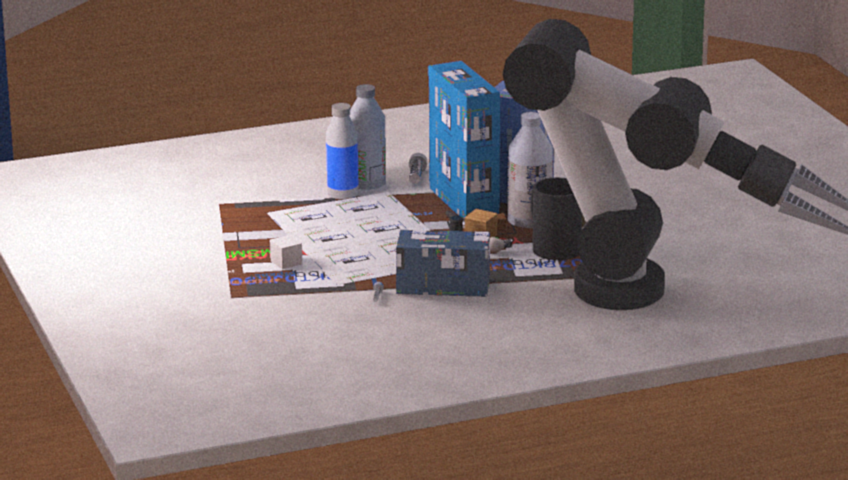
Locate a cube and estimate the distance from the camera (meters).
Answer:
(481, 222), 4.173 meters

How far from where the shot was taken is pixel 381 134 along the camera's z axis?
14.306ft

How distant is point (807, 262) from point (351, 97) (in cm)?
289.5

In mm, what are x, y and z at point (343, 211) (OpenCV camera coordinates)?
(-129, -46, 4303)

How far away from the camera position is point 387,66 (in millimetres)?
7084

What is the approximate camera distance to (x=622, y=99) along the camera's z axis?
3856mm

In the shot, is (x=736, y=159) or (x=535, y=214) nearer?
(x=736, y=159)

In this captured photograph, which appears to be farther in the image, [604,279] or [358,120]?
[358,120]

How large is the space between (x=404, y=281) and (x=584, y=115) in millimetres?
374

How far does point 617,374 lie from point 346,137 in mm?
753

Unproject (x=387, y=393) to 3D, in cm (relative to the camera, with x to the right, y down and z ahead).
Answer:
(-5.1, 21.3, 372.6)

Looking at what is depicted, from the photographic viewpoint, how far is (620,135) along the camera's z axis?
15.082 ft

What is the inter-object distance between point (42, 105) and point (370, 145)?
2641 millimetres

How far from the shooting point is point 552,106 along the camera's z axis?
12.708 ft

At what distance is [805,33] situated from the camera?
714.4 cm

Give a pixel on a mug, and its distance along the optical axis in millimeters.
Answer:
(555, 219), 4099 millimeters

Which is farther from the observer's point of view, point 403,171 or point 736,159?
point 403,171

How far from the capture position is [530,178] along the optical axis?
4205 millimetres

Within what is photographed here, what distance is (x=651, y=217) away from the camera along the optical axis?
3969 mm
